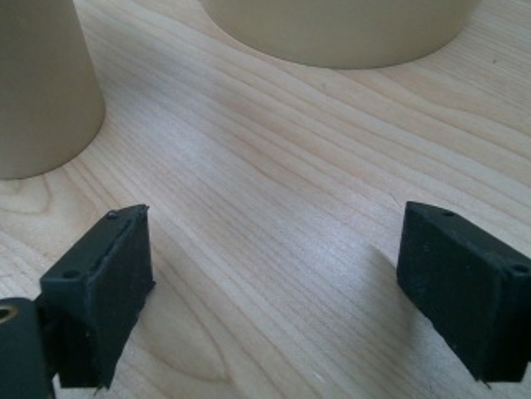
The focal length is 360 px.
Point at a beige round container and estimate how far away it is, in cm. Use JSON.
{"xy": [334, 34], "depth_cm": 13.3}
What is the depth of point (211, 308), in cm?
9.9
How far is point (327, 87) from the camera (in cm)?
14.1
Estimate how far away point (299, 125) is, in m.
0.132
